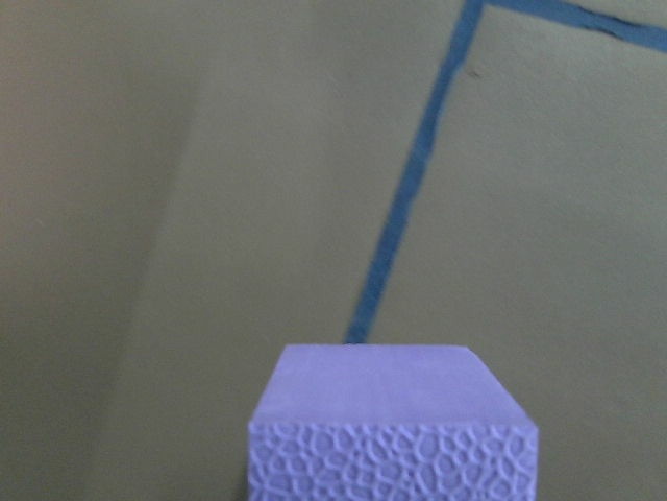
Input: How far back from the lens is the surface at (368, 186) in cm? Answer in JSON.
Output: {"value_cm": 23.0}
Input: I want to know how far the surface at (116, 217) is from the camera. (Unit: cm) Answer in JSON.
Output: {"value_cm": 24.9}
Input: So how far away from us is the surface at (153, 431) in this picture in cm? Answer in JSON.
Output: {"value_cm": 24.1}
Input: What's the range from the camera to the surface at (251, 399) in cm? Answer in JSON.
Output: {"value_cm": 23.4}
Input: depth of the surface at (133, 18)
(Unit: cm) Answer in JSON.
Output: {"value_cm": 25.2}
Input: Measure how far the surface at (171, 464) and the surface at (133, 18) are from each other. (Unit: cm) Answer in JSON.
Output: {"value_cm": 22.9}
